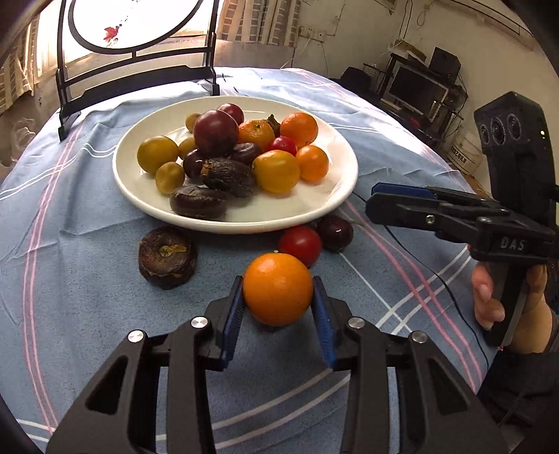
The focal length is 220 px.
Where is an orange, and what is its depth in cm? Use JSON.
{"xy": [278, 289], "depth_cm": 9.8}
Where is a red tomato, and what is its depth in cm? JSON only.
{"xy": [301, 244], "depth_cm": 13.8}
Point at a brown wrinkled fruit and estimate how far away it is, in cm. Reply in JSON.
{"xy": [167, 257], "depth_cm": 12.2}
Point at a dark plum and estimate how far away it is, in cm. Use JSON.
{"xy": [334, 232], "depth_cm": 15.3}
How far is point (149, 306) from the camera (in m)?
0.114
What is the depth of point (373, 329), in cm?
7.1
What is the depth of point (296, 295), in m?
0.099
